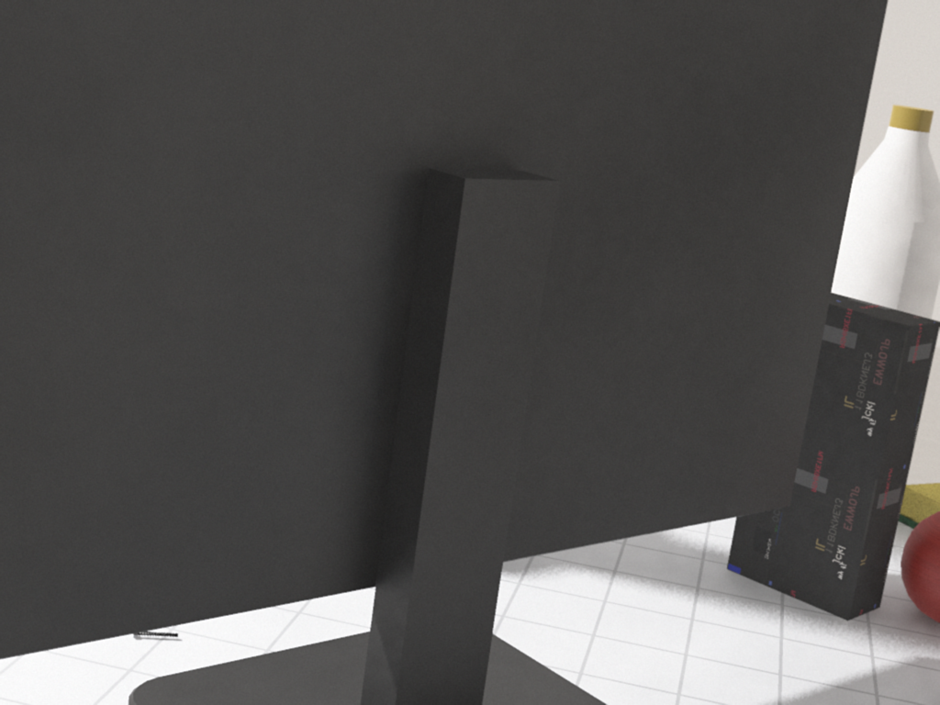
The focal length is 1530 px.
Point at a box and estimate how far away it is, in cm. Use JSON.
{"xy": [846, 464], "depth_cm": 95.8}
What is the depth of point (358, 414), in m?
0.673
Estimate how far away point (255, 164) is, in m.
0.604
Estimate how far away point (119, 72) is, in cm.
55.6
